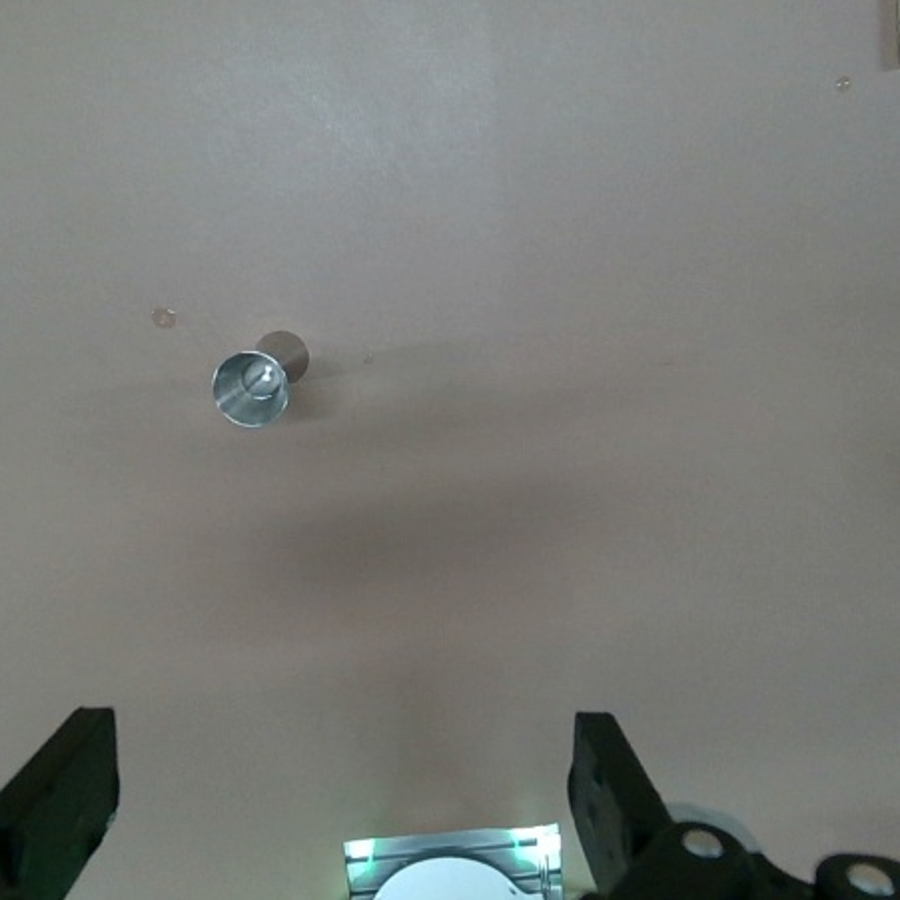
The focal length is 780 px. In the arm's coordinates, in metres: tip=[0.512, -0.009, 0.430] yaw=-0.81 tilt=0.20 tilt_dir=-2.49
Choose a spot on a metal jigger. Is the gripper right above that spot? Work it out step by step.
Metal jigger: pixel (256, 378)
Spot straight below the gripper: (396, 351)
Gap right in the picture: about -0.085 m
Gap up in the picture: about 0.004 m
Picture right, in the arm's axes = (cos(yaw), sin(yaw)) = (cos(-0.81), sin(-0.81)) = (0.689, -0.724)
Picture up, in the arm's axes = (-sin(yaw), cos(yaw)) = (0.724, 0.689)
Move = gap right * picture right + gap up * picture up = -0.085 * (0.689, -0.724) + 0.004 * (0.724, 0.689) = (-0.056, 0.064) m
New position = tip + move = (0.512, -0.009) + (-0.056, 0.064) = (0.456, 0.055) m
Distance to move = sqrt((-0.056)^2 + 0.064^2) = 0.085 m
Lined up (within 0.02 m)? 0.085 >= 0.02, so no
